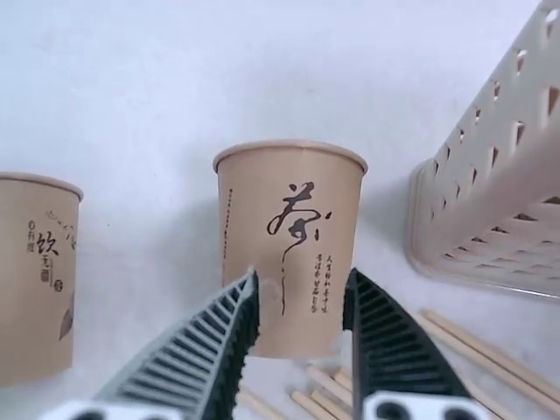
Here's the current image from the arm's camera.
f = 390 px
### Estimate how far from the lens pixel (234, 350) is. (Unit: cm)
10.0 cm

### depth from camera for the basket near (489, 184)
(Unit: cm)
13.1 cm

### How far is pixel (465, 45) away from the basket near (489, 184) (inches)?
6.7 in

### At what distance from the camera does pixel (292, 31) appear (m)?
0.268 m

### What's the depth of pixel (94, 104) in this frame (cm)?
25.6 cm

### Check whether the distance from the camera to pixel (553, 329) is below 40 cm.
yep

